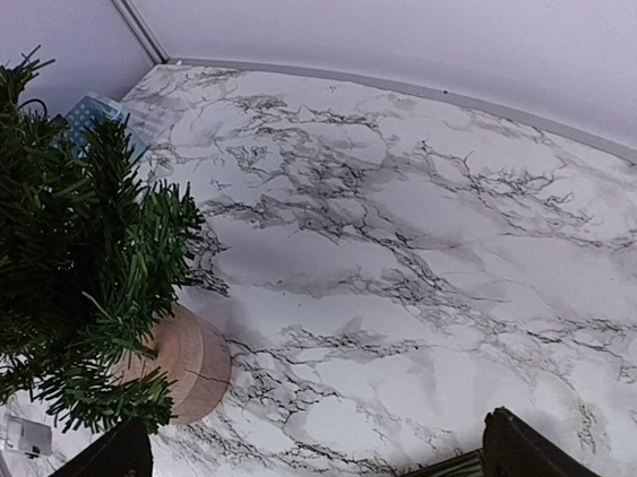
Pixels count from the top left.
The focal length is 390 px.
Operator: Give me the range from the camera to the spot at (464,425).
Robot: Estimated at 25.6 cm.
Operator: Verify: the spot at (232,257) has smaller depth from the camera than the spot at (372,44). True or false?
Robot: true
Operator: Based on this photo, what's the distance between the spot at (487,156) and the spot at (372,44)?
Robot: Around 22.0 cm, point to point.
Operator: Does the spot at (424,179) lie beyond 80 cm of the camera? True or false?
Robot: false
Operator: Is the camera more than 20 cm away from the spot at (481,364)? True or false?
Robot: true
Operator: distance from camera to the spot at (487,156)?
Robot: It's roughly 37.5 cm from the lens.
